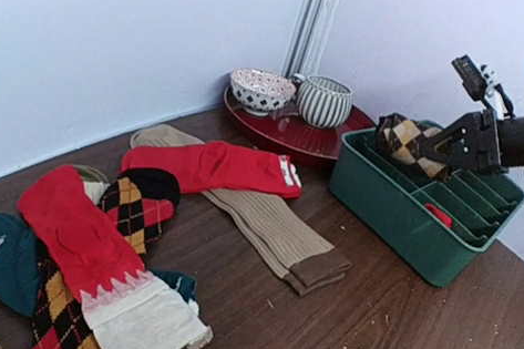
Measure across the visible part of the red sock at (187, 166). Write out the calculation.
Actual size ≈ 22.8 cm
Edge pixels: (122, 164), (295, 171)
Size in the image = √((295 - 122)² + (171 - 164)²) = 173 px
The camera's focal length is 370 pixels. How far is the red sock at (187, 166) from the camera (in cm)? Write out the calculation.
Distance = focal length × actual size / size in the image = 370 × 22.8 / 173 = 48.8 cm
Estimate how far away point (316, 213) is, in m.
0.479
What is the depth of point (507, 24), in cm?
46.8
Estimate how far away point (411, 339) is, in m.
0.365
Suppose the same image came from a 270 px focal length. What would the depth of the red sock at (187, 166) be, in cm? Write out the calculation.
Distance = focal length × actual size / size in the image = 270 × 22.8 / 173 = 35.6 cm
